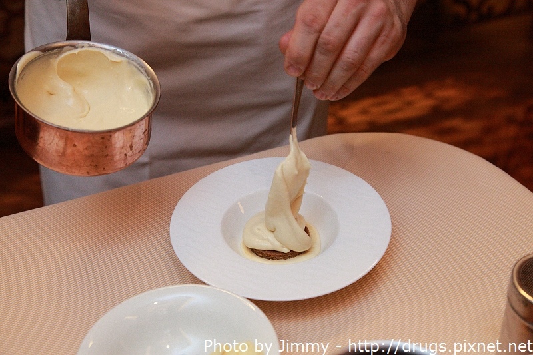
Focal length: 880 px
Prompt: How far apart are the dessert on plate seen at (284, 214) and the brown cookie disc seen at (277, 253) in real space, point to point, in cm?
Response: 4.9cm

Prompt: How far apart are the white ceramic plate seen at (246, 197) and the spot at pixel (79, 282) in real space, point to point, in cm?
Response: 25.2cm

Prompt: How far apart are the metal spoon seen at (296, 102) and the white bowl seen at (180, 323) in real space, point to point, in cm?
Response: 31.0cm

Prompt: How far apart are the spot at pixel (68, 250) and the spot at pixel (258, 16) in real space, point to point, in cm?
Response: 46.9cm

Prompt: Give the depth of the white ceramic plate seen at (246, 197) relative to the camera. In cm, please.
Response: 113.9cm

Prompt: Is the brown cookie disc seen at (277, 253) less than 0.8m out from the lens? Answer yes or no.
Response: No

